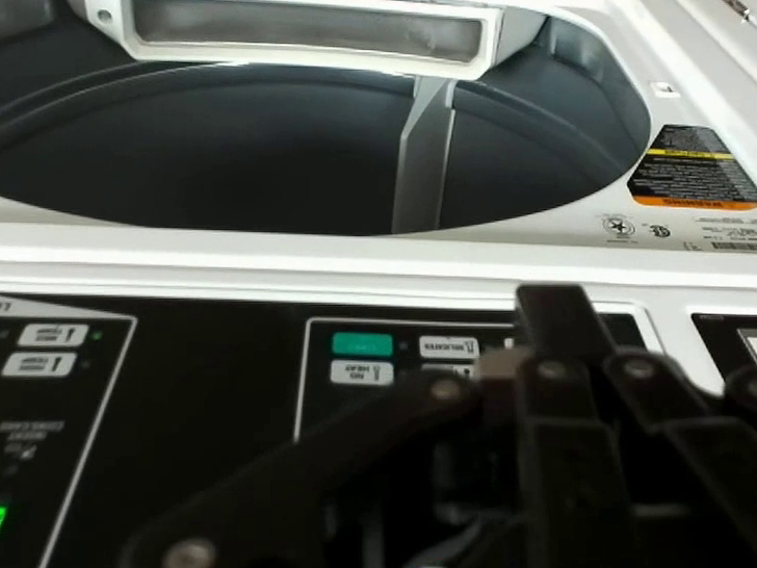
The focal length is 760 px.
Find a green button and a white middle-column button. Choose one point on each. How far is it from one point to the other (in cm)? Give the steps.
Green button: at (362, 343), depth ≈ 30.2 cm
White middle-column button: at (449, 346), depth ≈ 30.5 cm
Gap in the image plane ≈ 3.5 cm
Depth gap = 30.5 − 30.2 = 0.3 cm
Distance = √(gap in the image plane² + depth gap²) = √(3.5² + 0.3²) = 3.5 cm
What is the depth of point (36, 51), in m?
0.736
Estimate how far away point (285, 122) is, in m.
0.952
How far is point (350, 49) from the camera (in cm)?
80.5
